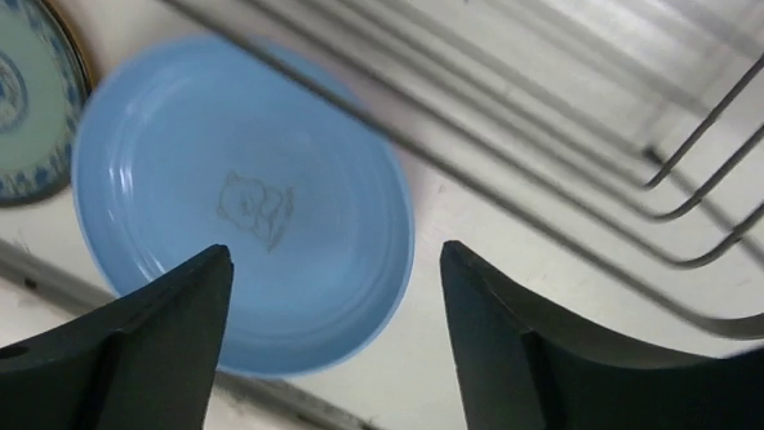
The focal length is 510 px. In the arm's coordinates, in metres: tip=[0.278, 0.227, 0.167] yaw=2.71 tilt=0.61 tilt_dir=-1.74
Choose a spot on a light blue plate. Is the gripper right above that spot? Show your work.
Light blue plate: pixel (241, 203)
Going straight down, the gripper lands at: (384, 158)
Error right in the picture ≈ -0.084 m
Error up in the picture ≈ -0.032 m
Picture right, in the arm's axes = (cos(yaw), sin(yaw)) = (cos(2.71), sin(2.71)) = (-0.908, 0.418)
Picture up, in the arm's axes = (-sin(yaw), cos(yaw)) = (-0.418, -0.908)
Move = error right × picture right + error up × picture up = -0.084 × (-0.908, 0.418) + (-0.032) × (-0.418, -0.908) = (0.090, -0.006) m
Target = tip + move = (0.278, 0.227) + (0.090, -0.006) = (0.368, 0.221) m
Length of the move = √(0.090² + (-0.006)²) = 0.090 m
Lined up (within 0.02 m)? 0.090 ≥ 0.02, so no
